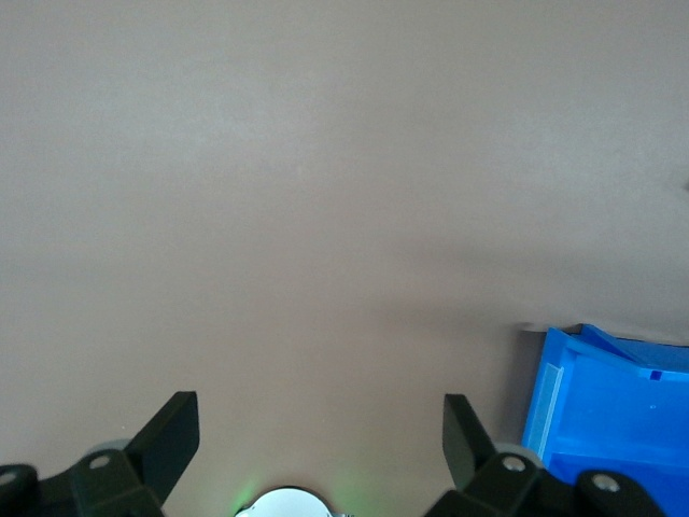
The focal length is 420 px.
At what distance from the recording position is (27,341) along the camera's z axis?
648 mm

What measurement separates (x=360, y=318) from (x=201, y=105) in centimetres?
37.6

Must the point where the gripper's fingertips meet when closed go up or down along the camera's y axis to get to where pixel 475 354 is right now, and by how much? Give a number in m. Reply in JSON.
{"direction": "down", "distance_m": 0.077}

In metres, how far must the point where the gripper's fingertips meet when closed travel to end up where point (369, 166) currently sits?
0.466

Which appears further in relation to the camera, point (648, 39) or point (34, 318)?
point (34, 318)

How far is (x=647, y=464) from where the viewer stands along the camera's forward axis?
0.651 metres

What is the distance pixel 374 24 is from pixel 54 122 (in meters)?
0.462

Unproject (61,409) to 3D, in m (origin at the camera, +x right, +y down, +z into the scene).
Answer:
(-0.465, 0.239, 0.672)

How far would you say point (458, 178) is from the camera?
0.587m

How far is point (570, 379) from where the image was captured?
1.940 ft

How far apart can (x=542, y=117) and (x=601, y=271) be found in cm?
23.8

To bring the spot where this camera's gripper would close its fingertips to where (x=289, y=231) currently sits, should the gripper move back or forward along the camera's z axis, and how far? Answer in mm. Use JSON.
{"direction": "forward", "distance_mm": 441}

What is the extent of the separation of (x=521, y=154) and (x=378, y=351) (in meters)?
0.352

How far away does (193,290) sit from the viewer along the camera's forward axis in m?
0.626

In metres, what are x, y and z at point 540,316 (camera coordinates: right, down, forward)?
(0.288, 0.079, 0.619)

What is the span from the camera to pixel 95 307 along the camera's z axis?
0.636 meters

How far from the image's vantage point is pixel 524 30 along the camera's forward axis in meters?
0.549

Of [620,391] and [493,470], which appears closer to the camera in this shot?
[493,470]

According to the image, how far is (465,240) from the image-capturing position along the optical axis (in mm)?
603

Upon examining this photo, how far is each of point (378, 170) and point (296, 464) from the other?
1.590 feet

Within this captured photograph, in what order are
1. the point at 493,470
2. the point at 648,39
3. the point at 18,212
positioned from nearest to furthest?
the point at 493,470
the point at 648,39
the point at 18,212

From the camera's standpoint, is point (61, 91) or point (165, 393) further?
point (165, 393)

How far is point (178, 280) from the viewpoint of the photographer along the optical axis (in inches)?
24.56

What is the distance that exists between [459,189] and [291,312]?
0.304m

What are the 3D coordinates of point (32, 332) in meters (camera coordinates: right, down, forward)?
(-0.491, 0.108, 0.644)

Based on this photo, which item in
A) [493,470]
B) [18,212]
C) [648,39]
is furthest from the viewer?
[18,212]

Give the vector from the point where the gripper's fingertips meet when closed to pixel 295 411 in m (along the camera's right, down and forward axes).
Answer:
(-0.072, 0.174, 0.496)
